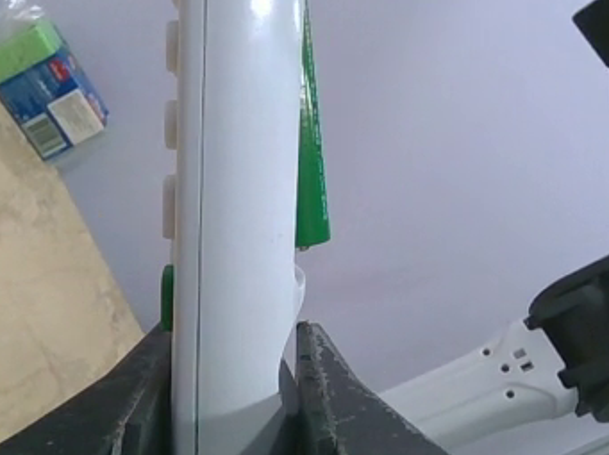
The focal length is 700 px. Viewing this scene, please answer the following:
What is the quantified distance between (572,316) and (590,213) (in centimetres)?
34.6

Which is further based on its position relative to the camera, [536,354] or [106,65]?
[106,65]

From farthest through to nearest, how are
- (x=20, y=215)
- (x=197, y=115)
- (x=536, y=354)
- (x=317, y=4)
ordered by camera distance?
(x=317, y=4) → (x=20, y=215) → (x=536, y=354) → (x=197, y=115)

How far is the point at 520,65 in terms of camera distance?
77.2cm

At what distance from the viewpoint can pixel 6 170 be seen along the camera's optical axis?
618 millimetres

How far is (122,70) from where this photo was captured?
0.769 m

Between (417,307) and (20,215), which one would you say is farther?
(417,307)

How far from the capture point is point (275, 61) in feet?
0.308

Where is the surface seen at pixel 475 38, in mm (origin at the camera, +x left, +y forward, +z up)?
(-188, 768, 208)

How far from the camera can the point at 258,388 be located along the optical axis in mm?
102

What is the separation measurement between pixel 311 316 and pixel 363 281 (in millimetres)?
73

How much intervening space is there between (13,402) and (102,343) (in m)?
0.184

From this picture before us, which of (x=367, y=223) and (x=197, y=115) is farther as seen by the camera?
(x=367, y=223)

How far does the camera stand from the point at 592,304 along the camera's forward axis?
48.6 centimetres

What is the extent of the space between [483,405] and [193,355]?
419 mm

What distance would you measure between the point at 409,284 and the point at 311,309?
0.382 ft

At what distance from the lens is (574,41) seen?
2.522 feet

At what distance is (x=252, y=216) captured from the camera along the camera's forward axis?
0.096 meters

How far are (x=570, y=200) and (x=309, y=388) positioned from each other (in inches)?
29.63

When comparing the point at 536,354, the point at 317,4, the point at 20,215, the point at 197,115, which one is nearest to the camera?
the point at 197,115

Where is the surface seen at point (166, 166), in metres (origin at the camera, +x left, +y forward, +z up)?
(0.156, 0.784, 0.069)

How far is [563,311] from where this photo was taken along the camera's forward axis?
0.491 m

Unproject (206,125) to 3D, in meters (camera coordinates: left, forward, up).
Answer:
(0.013, 0.092, 0.013)
